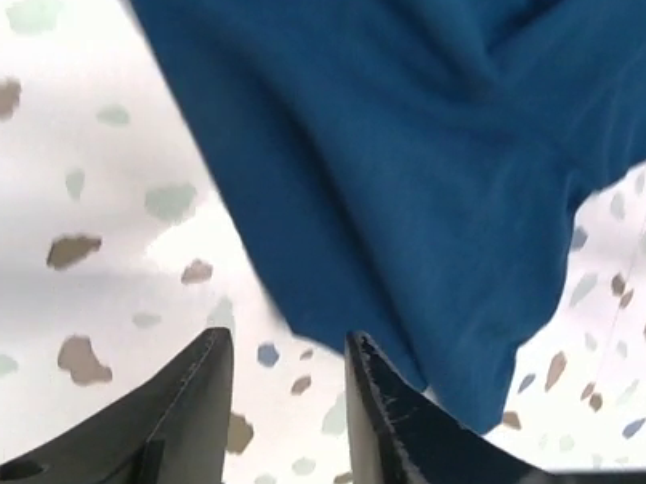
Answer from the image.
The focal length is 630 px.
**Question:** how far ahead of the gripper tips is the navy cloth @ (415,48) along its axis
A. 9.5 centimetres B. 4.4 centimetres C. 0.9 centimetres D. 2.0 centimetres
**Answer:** A

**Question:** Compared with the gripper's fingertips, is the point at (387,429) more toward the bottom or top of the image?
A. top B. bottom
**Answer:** B

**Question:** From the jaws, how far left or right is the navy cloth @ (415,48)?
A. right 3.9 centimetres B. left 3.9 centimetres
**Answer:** A

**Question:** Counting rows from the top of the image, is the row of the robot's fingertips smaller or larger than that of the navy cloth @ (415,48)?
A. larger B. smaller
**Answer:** A

